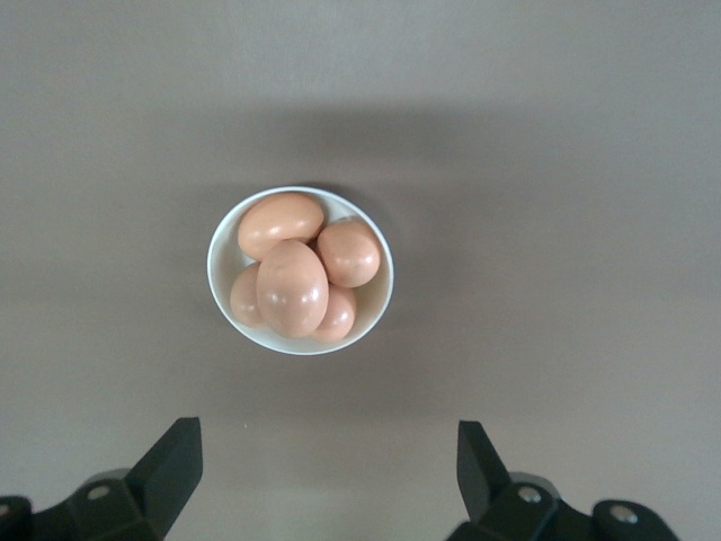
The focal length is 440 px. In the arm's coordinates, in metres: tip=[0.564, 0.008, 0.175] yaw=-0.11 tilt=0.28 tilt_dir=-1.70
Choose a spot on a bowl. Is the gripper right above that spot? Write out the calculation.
Bowl: pixel (383, 296)
Going straight down, the gripper lands at: (345, 288)
Error right in the image ≈ 0.025 m
Error up in the image ≈ -0.009 m
Image right, in the arm's axes = (cos(yaw), sin(yaw)) = (cos(-0.11), sin(-0.11)) = (0.994, -0.110)
Image up, in the arm's axes = (-sin(yaw), cos(yaw)) = (0.110, 0.994)
Move = error right × image right + error up × image up = 0.025 × (0.994, -0.110) + (-0.009) × (0.110, 0.994) = (0.024, -0.012) m
Goal = tip + move = (0.564, 0.008) + (0.024, -0.012) = (0.588, -0.004) m
Length of the move = √(0.024² + (-0.012)²) = 0.027 m
Lined up (within 0.02 m)? 0.027 ≥ 0.02, so no
